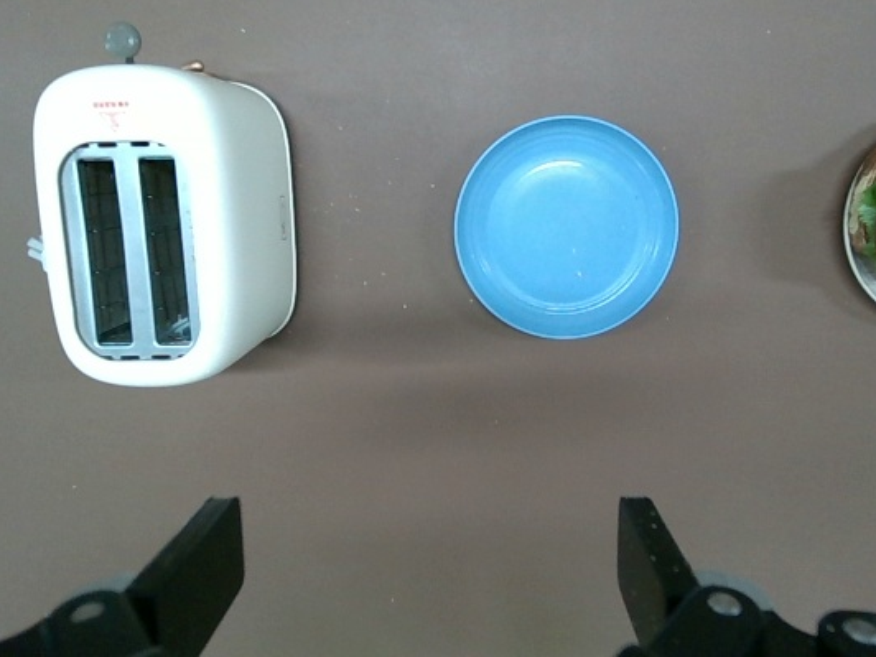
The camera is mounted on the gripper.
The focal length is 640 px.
Query: Which way must the white toaster move to be centred horizontally in the photo, right or left?
Result: Right.
Query: In the wrist camera image, does the blue plate at (568, 219) need to be moved right or left to be at the white toaster?
Result: Left.
Query: Is the blue plate at (568, 219) too wide for gripper fingers that max out at 8 cm?
Result: Yes.
Query: Would you say the white toaster is wider than 13 cm?
Result: Yes.
